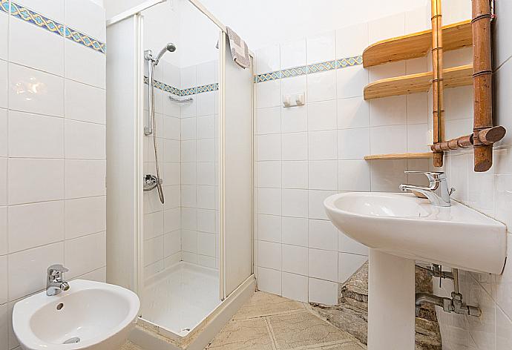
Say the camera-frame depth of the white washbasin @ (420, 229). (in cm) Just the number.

83.3

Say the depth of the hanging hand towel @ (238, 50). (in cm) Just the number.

177.8

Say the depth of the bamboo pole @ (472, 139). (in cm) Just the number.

89.9

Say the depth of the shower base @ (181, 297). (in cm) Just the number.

178.2

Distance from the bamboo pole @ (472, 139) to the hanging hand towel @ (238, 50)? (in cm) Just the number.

130.2

